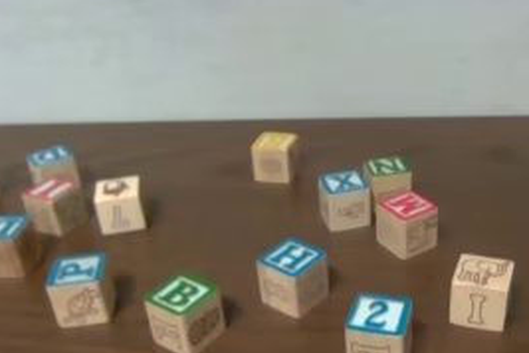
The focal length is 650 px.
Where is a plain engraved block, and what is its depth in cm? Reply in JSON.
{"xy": [486, 272], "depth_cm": 35.0}
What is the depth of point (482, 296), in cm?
34.4
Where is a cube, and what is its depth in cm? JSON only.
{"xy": [292, 268], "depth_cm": 36.1}
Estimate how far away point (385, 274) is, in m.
0.404
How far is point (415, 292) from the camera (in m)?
0.387
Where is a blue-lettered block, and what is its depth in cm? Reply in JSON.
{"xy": [80, 282], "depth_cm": 35.9}
